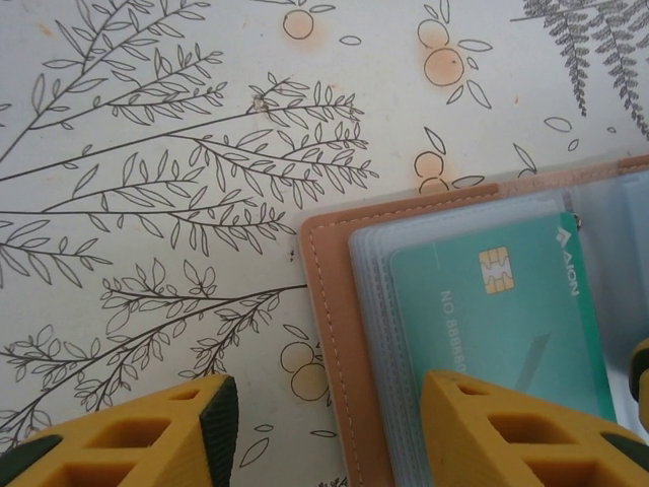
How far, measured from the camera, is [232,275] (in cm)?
10.0

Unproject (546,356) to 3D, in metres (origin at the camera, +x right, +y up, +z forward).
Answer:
(0.060, -0.030, 0.104)

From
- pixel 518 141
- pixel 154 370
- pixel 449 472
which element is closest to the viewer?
pixel 449 472

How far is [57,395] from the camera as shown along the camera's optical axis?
0.091m

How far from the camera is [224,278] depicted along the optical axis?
10.0 cm

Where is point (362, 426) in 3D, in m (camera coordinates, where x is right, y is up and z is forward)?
(0.011, -0.047, 0.102)

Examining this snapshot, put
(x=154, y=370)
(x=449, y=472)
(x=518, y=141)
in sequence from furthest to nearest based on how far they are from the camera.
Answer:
(x=518, y=141)
(x=154, y=370)
(x=449, y=472)

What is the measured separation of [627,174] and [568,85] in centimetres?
3.3

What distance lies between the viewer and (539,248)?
10.5 cm

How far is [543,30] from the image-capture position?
123 mm

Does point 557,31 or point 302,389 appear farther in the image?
point 557,31

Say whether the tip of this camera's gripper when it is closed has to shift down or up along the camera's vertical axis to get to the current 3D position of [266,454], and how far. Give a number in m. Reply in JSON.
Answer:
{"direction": "down", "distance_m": 0.018}

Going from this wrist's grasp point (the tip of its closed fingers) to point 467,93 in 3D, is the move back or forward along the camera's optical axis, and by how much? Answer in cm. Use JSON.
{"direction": "forward", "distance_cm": 2.3}

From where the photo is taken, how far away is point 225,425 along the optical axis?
86 mm

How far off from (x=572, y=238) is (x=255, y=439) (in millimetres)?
99

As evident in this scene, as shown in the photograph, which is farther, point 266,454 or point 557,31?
point 557,31

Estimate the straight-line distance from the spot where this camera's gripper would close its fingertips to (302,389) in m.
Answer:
0.012

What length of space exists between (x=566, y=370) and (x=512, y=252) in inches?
1.38

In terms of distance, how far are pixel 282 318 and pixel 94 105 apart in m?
0.069

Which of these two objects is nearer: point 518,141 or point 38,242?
point 38,242

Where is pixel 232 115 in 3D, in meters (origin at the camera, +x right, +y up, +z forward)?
(-0.022, 0.033, 0.102)

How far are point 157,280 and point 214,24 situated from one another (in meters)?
0.066

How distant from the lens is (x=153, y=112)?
0.320 feet

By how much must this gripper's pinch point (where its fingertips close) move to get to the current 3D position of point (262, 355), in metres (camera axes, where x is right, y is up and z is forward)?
(-0.017, 0.007, 0.008)

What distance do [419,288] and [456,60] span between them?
0.069 m

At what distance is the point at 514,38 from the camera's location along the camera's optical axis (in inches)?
4.75

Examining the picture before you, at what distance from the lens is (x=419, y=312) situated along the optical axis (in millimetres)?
98
